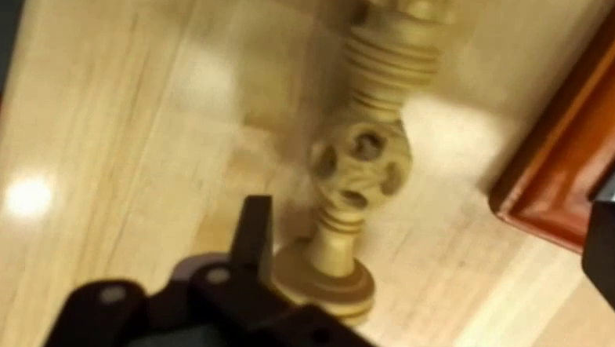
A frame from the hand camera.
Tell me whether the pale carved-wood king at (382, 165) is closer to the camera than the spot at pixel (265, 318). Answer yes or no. No.
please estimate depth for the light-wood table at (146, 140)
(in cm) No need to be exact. Roughly 18 centimetres.
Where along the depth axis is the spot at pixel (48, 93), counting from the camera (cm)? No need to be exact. Roughly 18 centimetres.
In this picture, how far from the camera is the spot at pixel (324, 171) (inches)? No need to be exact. Roughly 7 inches.
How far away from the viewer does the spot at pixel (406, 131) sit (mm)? Roughly 172 millimetres.
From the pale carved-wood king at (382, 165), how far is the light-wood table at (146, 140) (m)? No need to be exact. Roughly 0.08 metres.
